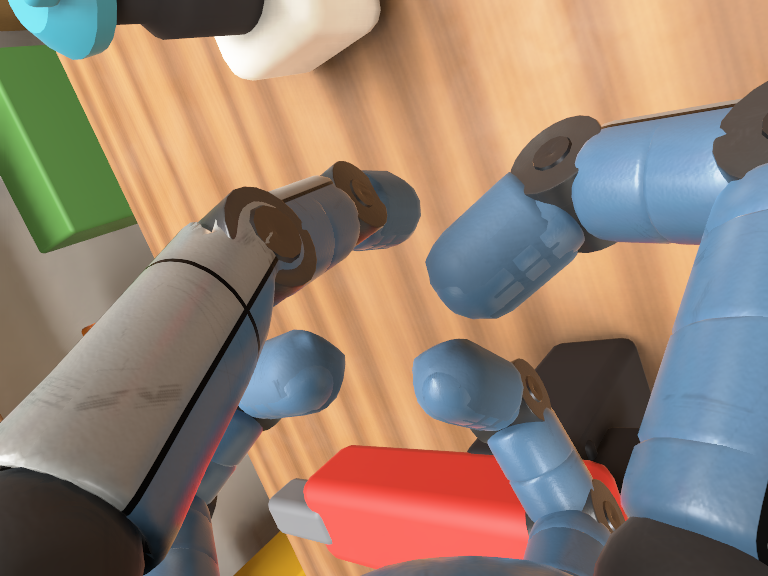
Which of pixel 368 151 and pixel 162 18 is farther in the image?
pixel 368 151

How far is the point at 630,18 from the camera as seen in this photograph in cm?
27.2

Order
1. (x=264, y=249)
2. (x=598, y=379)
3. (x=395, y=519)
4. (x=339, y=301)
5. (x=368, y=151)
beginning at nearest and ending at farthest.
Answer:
1. (x=264, y=249)
2. (x=395, y=519)
3. (x=598, y=379)
4. (x=368, y=151)
5. (x=339, y=301)

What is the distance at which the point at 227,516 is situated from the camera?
140.0 centimetres

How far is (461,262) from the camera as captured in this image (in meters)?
0.089

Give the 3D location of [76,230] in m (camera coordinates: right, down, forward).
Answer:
(-0.493, -0.092, 0.882)

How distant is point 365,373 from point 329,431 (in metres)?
0.109

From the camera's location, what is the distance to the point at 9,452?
0.046 metres

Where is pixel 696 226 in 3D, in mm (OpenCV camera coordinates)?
(39, -8, 69)

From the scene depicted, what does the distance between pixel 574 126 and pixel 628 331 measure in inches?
10.99

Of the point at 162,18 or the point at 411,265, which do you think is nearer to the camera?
the point at 162,18

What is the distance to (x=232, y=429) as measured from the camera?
0.126m

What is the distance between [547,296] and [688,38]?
0.162 meters

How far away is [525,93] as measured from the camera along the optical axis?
317 mm

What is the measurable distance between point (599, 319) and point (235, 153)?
1.110 ft

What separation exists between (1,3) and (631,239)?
1.173m

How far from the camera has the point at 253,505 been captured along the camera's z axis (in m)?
1.456

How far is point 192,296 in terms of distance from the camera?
0.065m

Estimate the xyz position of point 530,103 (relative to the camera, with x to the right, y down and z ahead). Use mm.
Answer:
(85, -107, 318)

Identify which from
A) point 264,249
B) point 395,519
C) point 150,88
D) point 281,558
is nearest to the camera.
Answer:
point 264,249

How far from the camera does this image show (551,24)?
0.967 feet

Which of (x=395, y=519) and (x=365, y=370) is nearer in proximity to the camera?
(x=395, y=519)

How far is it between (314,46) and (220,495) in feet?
4.312
